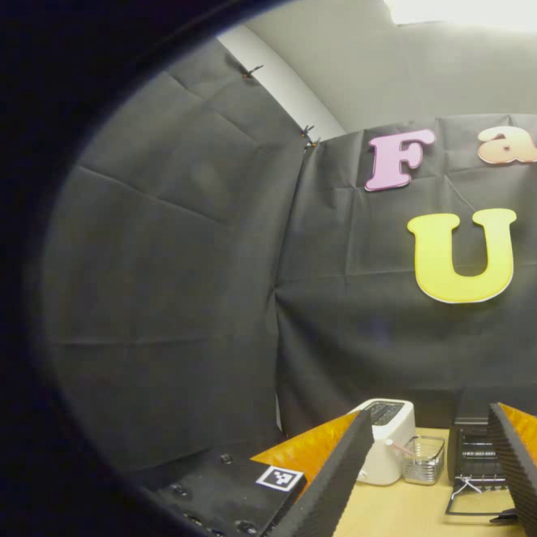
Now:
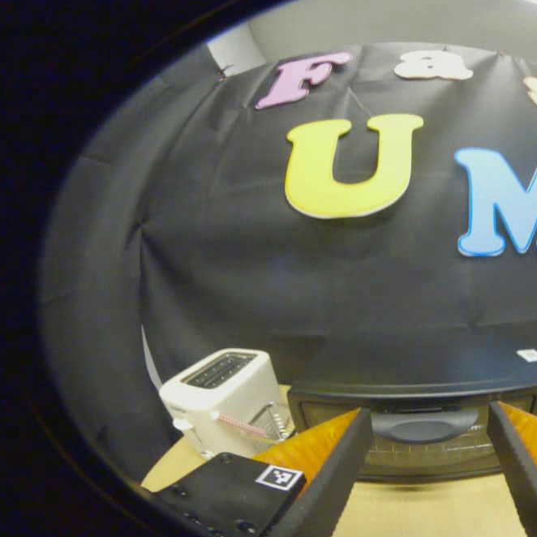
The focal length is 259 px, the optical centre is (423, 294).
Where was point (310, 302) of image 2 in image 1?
[440, 364]
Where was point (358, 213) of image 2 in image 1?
[477, 300]
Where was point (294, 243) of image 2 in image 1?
[428, 320]
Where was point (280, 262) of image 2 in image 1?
[416, 334]
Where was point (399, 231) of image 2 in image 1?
[506, 310]
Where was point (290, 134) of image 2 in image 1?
[410, 225]
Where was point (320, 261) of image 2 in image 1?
[449, 334]
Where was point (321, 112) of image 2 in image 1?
[428, 201]
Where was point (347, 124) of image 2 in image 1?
[456, 218]
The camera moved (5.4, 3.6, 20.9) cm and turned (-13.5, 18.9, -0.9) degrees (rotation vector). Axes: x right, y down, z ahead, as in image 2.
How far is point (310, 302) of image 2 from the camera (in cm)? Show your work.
Match in image 1: (440, 364)
Lens distortion: too large to triangulate
Depth by eye ~ 54.8 cm
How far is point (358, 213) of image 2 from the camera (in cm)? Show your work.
Match in image 1: (477, 300)
Lens distortion: too large to triangulate
Depth by eye ~ 52.9 cm
